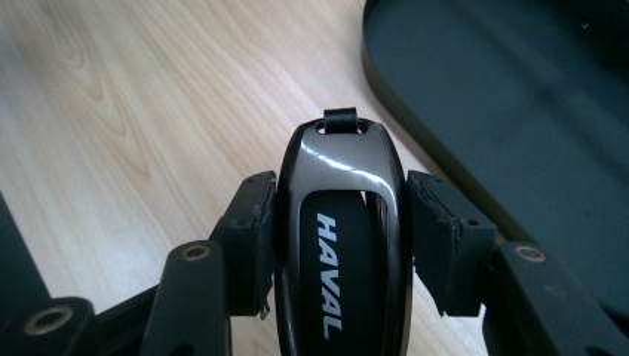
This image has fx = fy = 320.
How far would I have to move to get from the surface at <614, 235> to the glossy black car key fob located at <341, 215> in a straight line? Around 21.3 centimeters.
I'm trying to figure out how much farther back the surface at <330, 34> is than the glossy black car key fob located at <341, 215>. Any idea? I'd say 16.2 centimeters.
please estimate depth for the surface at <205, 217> About 22.5 centimeters from the camera.
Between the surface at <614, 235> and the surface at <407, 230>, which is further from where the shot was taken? The surface at <614, 235> sits farther back.
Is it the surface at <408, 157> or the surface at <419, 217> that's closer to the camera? The surface at <419, 217> sits closer.
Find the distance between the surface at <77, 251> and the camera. Roughly 22.7 centimeters from the viewpoint.
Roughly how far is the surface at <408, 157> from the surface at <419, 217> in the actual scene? I get 14.3 centimeters.
